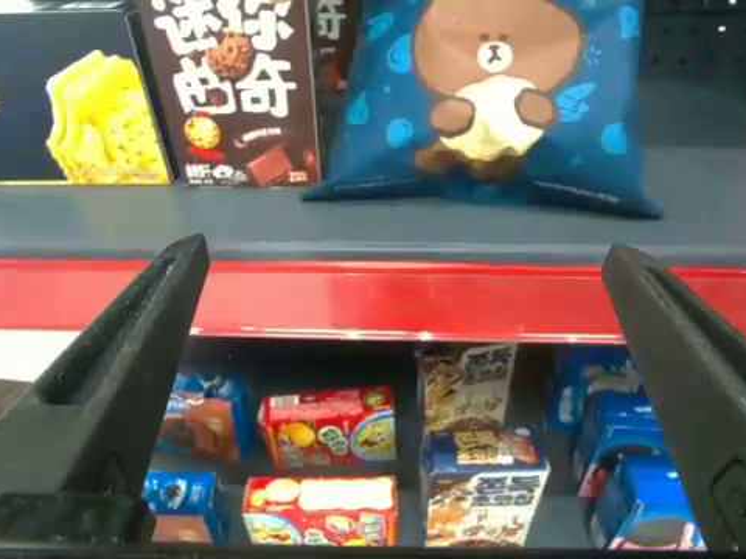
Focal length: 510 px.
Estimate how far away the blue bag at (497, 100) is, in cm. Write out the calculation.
Physical span ≈ 15.3 cm
Edge pixels: (347, 93), (633, 108)
Span in pixels = √((633 - 347)² + (108 - 93)²) = 286 px
Distance from the camera = focal length × physical span / span in pixels = 510 × 15.3 / 286 = 27.3 cm
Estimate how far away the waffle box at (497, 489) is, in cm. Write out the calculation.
Physical span ≈ 11.3 cm
Edge pixels: (421, 489), (543, 489)
Span in pixels = 543 - 421 = 122 px
Distance from the camera = focal length × physical span / span in pixels = 510 × 11.3 / 122 = 47.2 cm
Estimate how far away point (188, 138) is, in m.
0.315
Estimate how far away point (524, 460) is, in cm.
46.6
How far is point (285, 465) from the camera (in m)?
0.638
